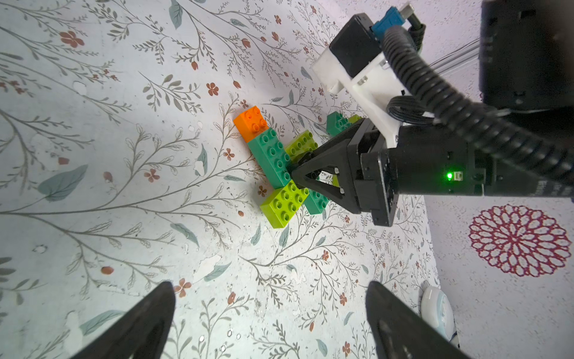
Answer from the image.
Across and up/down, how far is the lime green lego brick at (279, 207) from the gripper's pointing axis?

Shift 0.3 in right and 1.4 in down.

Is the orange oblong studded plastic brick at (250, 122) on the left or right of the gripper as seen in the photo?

From what I can see, left.

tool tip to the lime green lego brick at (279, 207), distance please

Distance is 4.8 in.

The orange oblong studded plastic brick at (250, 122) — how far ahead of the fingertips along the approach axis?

Something like 6.8 in.

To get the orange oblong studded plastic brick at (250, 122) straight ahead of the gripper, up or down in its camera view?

Up, as the camera sees it.

